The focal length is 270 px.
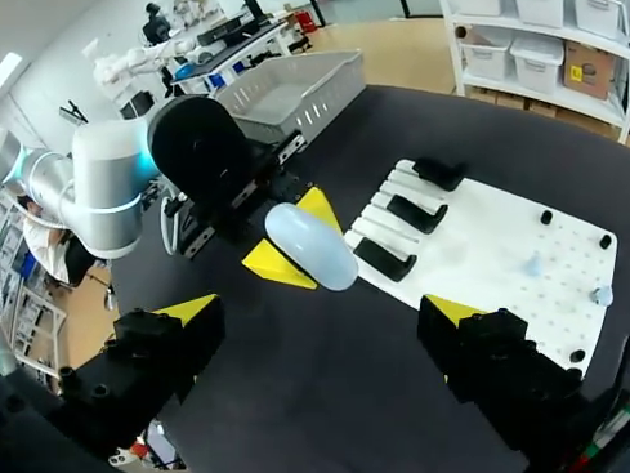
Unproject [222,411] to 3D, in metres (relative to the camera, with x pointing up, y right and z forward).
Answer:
(-0.206, -0.108, 0.255)

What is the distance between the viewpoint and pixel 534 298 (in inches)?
7.14

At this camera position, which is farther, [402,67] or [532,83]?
[402,67]

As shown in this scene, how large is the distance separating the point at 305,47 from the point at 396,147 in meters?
3.69

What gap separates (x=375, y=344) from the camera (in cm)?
23.7

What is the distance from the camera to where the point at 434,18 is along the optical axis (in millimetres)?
2273

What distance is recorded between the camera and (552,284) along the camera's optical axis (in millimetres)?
177

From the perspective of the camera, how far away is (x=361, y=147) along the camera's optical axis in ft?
1.27

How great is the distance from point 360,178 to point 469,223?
0.16m

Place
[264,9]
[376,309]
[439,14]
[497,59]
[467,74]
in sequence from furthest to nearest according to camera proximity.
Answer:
[264,9] > [439,14] > [467,74] > [497,59] > [376,309]

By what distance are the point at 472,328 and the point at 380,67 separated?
251.0cm

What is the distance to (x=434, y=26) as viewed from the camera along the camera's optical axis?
84.72 inches

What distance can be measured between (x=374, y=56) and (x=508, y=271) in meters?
2.72

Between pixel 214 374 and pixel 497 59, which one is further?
pixel 497 59

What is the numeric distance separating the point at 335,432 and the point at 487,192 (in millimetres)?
290

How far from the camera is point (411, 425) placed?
18.2cm

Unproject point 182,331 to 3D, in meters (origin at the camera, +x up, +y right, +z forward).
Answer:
(-0.032, -0.042, 0.077)

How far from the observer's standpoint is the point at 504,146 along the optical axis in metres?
0.28

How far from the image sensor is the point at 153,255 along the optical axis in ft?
1.53

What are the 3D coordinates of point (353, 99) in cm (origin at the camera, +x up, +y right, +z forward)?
(25.9, 7.2, 46.9)

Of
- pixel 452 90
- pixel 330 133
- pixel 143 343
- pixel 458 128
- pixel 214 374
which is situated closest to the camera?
pixel 143 343

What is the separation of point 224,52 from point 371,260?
6.660 ft

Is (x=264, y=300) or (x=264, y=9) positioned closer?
(x=264, y=300)
